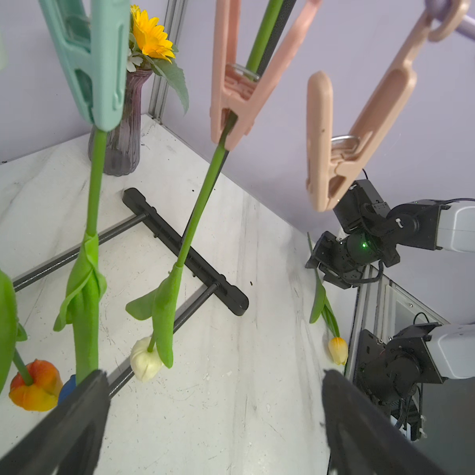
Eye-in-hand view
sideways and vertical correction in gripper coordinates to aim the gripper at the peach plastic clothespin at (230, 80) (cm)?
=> right 0.5 cm / up 9.1 cm
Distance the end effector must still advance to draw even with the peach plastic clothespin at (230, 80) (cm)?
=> 5.3 cm
